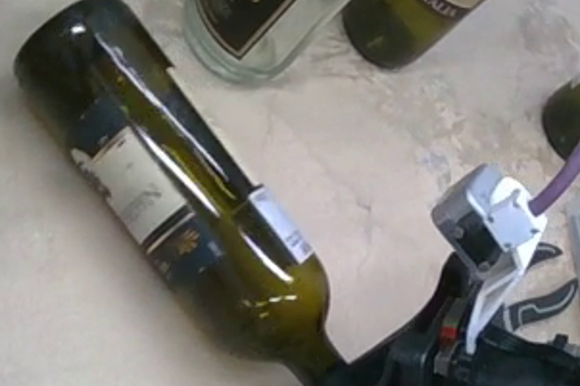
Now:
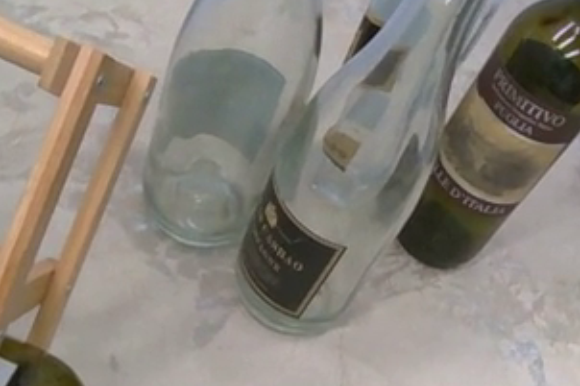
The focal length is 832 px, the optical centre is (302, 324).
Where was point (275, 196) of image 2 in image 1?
out of view
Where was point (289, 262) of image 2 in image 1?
out of view
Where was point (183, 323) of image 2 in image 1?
hidden
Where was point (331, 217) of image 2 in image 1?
out of view
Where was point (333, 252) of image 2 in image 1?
out of view
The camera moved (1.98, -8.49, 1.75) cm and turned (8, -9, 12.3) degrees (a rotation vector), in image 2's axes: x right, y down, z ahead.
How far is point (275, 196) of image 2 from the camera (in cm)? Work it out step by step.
In image 1: out of view, so can't triangulate
Depth ~ 46.5 cm
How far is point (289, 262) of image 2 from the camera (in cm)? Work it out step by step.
In image 1: out of view, so can't triangulate
Depth ~ 48.6 cm
